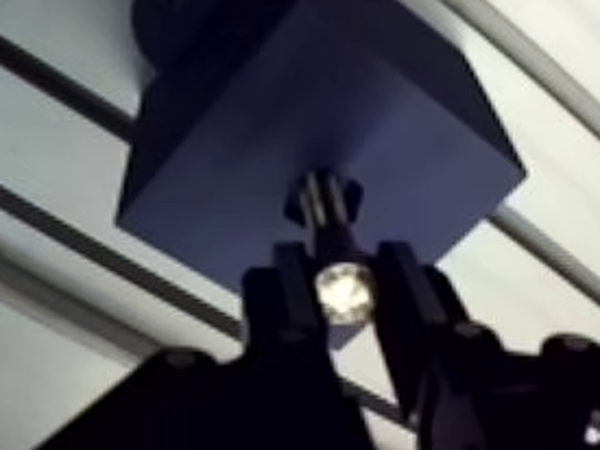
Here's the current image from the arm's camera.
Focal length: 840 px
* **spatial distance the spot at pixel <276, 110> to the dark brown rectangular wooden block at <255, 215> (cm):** no dark brown rectangular wooden block visible
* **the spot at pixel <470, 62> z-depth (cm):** 26
